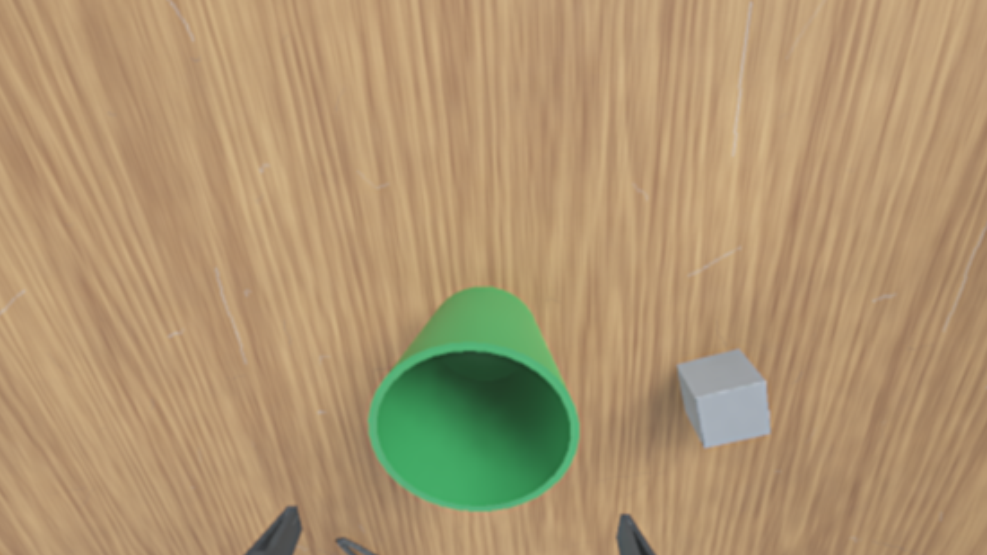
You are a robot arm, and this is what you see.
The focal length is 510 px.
gripper translation to pixel (81, 128) ... Left by 0.17 m, up by 0.09 m, forward by 0.12 m
tool tip to the cup along axis ... 0.09 m
pixel (831, 245) vs pixel (580, 354) closer to fingers ... Pixel (580, 354)
end effector tip to the block distance ... 0.14 m
